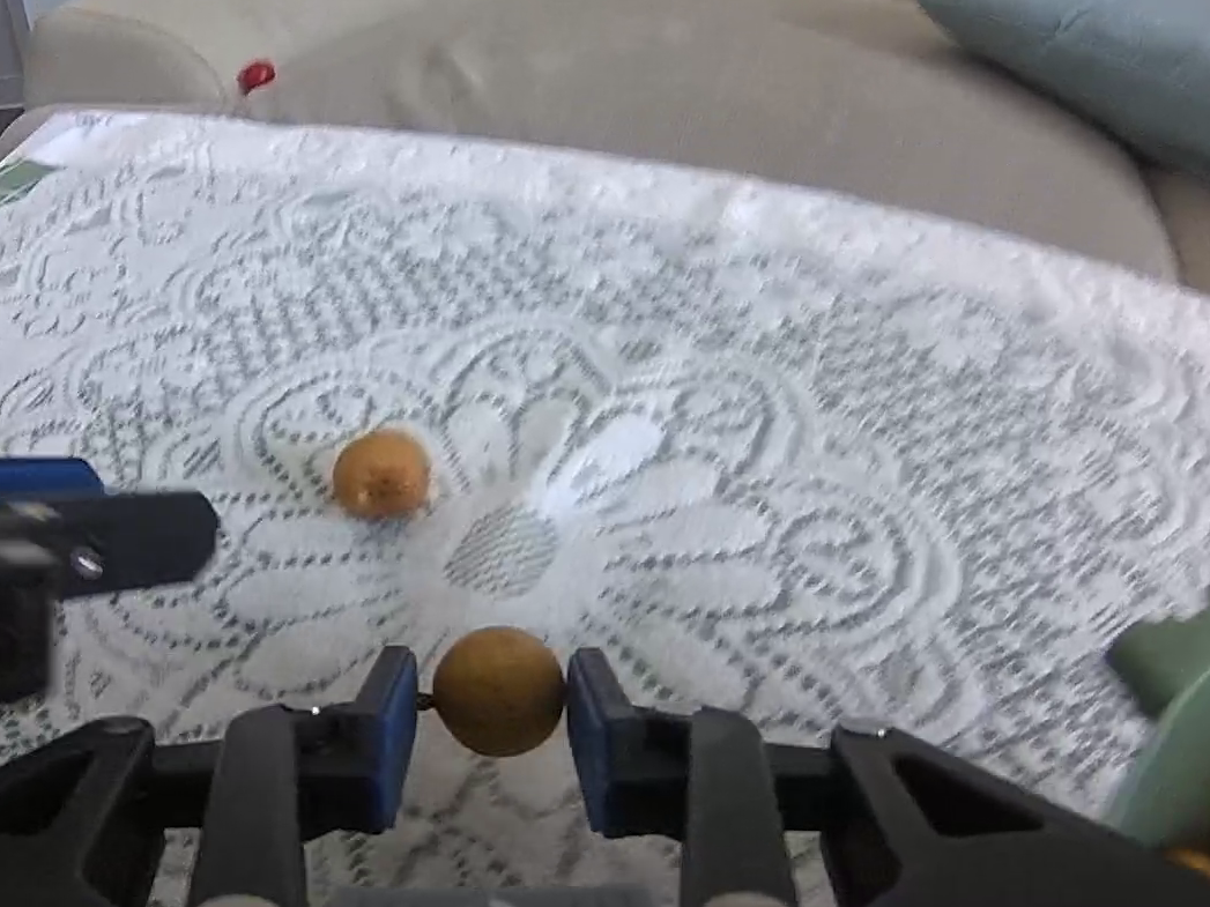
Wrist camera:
> Turn the image upside down: which of the small brown fruit at (381, 474) or the yellow-green fruit at (497, 693) would now appear higher? Format: JSON
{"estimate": "the yellow-green fruit"}
> Dragging both straight at the camera, does the yellow-green fruit at (497, 693) reach it before the small brown fruit at (381, 474)? Format: JSON
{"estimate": "yes"}
